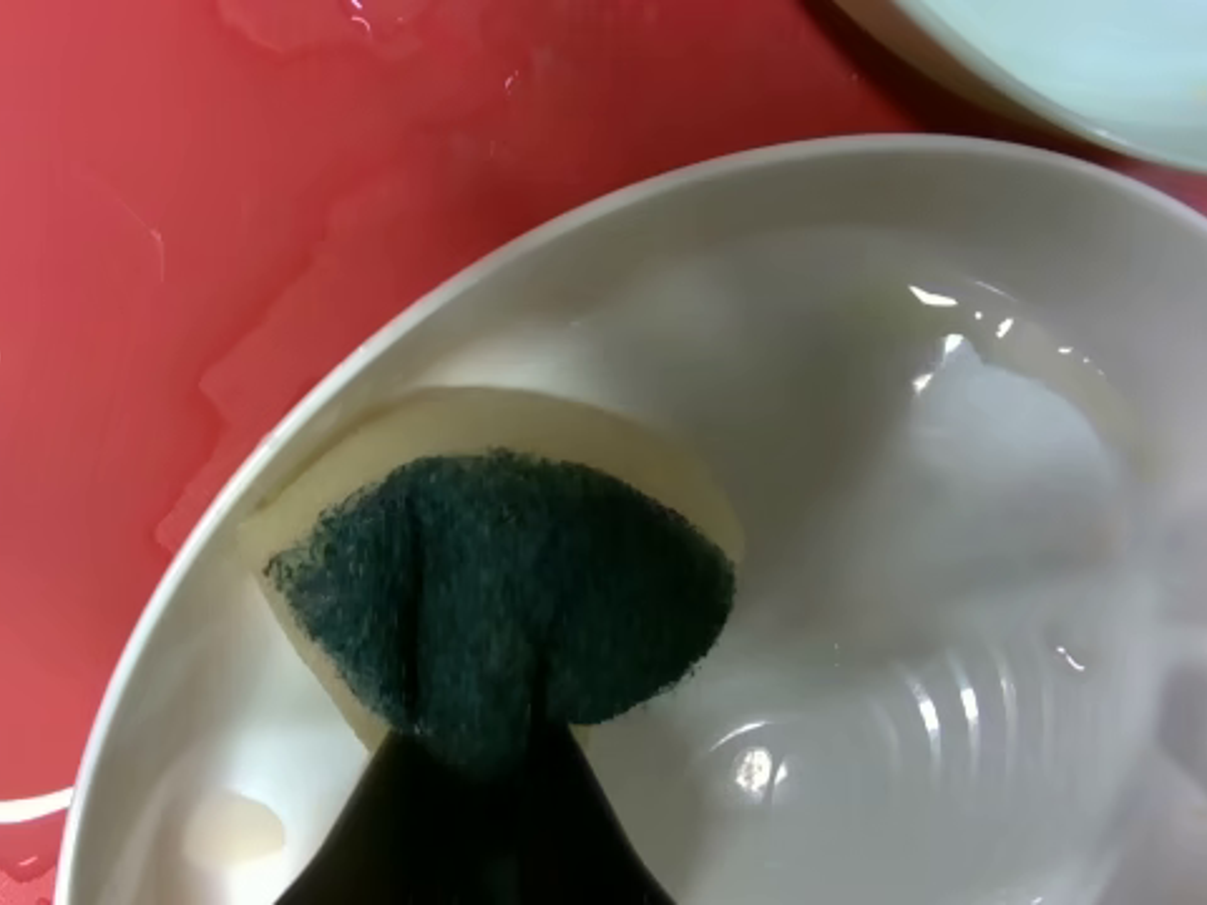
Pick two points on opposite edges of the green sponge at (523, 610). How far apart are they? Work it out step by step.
Physical size ~ 3.3 cm
Opposite edges: (429, 459), (594, 723)
Size in pixels = sqrt((594 - 429)**2 + (723 - 459)**2) = 311 px
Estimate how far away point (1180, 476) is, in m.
0.118
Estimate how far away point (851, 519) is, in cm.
11.1
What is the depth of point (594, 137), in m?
0.097
